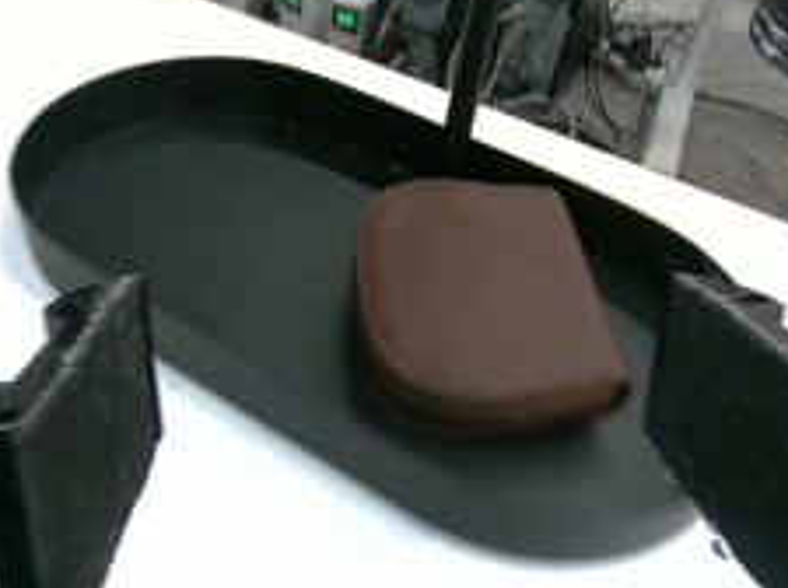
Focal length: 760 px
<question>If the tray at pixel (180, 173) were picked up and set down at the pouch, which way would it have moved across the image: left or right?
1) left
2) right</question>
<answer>2) right</answer>
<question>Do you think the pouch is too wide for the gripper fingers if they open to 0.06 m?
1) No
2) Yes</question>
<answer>2) Yes</answer>
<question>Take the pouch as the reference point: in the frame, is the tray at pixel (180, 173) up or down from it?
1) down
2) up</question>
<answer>2) up</answer>
